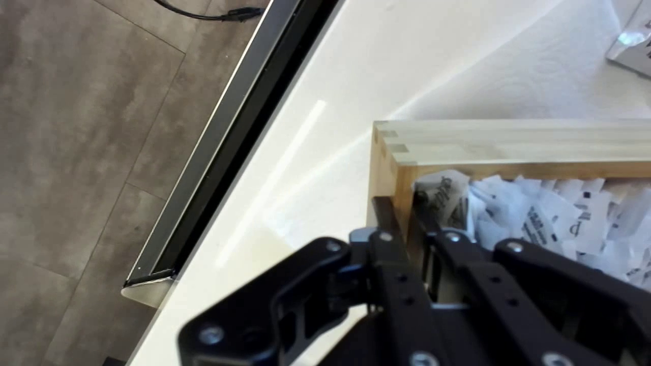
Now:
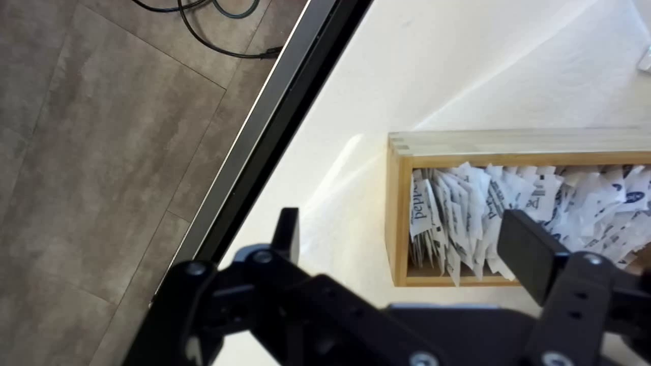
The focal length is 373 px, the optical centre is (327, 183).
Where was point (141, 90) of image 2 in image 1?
[90, 53]
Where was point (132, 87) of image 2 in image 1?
[80, 50]
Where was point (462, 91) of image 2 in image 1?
[443, 77]
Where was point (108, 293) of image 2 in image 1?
[66, 268]
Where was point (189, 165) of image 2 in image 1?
[149, 135]
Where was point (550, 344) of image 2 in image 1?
on the gripper
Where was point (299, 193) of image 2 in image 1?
[278, 179]
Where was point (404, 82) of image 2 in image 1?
[386, 67]
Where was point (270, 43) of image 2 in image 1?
[232, 4]
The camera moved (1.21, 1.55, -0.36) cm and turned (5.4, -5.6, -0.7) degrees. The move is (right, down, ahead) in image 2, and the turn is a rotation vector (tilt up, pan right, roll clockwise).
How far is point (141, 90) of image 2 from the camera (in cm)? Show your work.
In image 1: (90, 53)
Lens distortion: small
Corrected for the turn = (90, 53) rotated by (-5.4, 5.6, 0.7) degrees = (145, 95)
Disparity in y = 95 - 90 = 5 px, too small to triangulate
Estimated depth ≈ 111.0 cm
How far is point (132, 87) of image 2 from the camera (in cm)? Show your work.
In image 1: (80, 50)
Lens distortion: small
Corrected for the turn = (80, 50) rotated by (-5.4, 5.6, 0.7) degrees = (137, 92)
Disparity in x = 137 - 132 = 5 px, too small to triangulate
Estimated depth ≈ 110.8 cm
